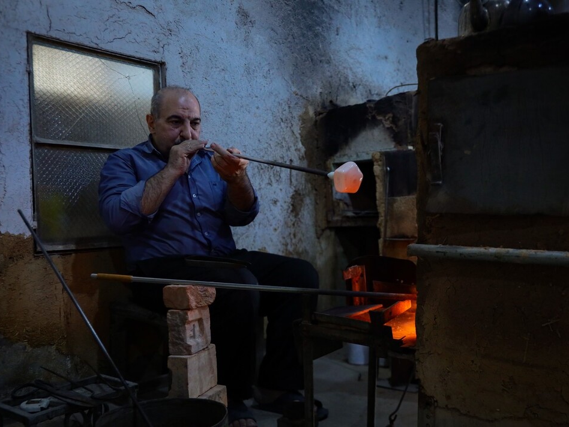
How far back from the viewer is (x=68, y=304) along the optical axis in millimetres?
2636

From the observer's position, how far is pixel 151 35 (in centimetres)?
297

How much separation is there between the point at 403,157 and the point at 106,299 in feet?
7.25

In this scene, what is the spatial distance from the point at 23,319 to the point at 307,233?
7.55 ft

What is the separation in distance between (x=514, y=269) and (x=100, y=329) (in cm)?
219

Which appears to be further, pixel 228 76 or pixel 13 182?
pixel 228 76

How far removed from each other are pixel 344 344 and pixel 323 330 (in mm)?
2353

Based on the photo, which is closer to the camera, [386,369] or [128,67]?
[128,67]

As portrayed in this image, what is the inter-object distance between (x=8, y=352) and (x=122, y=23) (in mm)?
1854

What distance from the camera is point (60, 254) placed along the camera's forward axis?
2.60 metres

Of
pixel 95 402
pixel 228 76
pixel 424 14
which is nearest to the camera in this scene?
pixel 95 402

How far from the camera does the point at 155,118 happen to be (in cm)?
277

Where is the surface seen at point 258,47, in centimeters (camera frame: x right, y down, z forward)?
(-19, -124, 370)

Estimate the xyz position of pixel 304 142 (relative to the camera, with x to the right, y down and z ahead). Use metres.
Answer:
(0.17, -0.59, 4.13)

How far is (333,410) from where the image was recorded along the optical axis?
2.71m

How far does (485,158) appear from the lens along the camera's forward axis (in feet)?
5.12

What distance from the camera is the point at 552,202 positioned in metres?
1.46

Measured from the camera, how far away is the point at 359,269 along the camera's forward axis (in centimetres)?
226

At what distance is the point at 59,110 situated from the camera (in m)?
2.61

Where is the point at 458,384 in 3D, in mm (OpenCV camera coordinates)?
(587, 578, 1663)

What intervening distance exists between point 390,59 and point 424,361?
4256 millimetres

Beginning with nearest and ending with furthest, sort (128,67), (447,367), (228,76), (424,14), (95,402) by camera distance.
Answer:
(447,367) < (95,402) < (128,67) < (228,76) < (424,14)

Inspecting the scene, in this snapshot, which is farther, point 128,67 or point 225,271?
point 128,67
